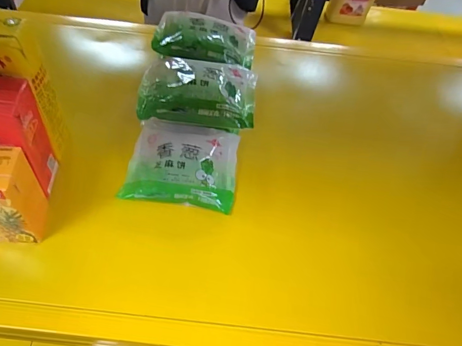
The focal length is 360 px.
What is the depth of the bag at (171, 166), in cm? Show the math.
Endpoints: (129, 161), (236, 177)
Physical size ≈ 10.5 cm
Size in the image = √((236 − 129)² + (177 − 161)²) = 108 px
Distance from the camera = focal length × physical size ÷ size in the image = 360 × 10.5 ÷ 108 = 35.0 cm
